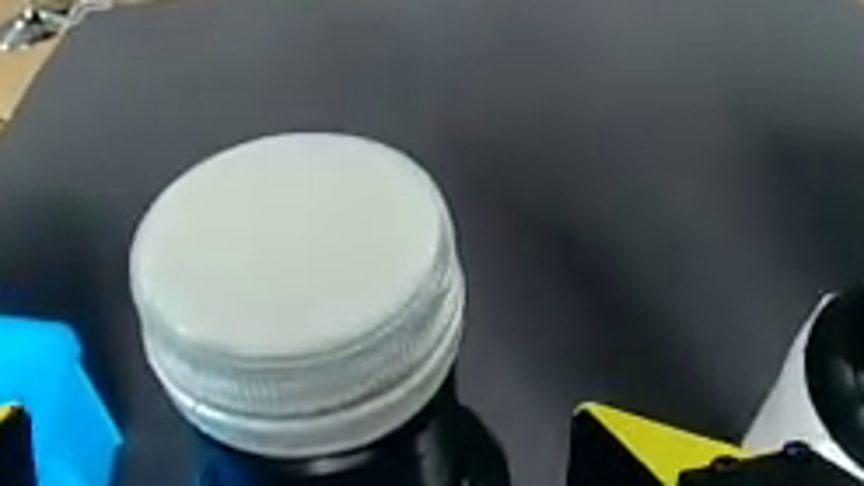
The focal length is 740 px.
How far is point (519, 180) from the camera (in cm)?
38.3
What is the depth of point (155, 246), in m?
0.087
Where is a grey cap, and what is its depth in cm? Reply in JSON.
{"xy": [299, 295], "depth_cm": 7.9}
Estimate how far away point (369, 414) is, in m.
0.079
